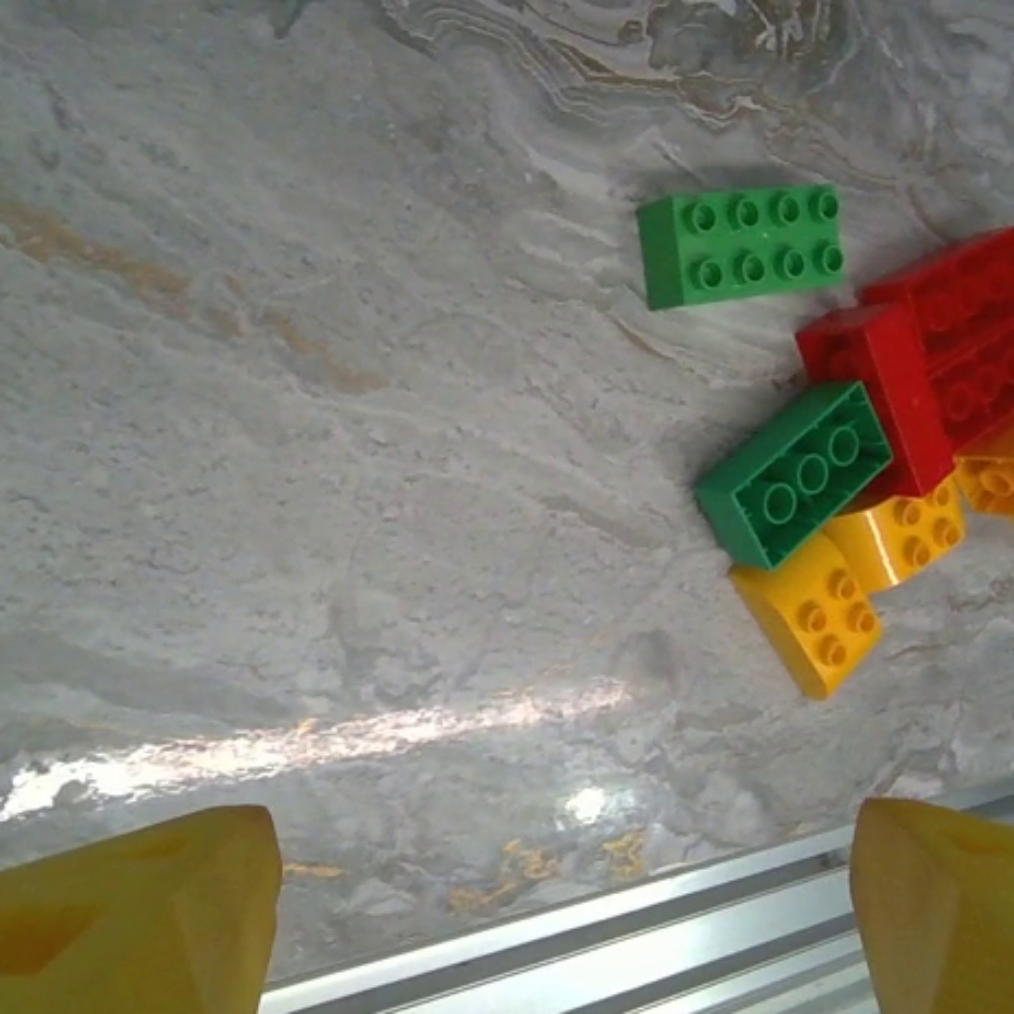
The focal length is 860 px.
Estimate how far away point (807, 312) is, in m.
0.297
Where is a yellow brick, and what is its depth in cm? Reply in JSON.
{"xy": [809, 603], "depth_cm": 28.8}
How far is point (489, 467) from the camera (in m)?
0.251
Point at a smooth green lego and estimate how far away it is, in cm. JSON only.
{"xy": [745, 242], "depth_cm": 25.8}
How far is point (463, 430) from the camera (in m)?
0.246
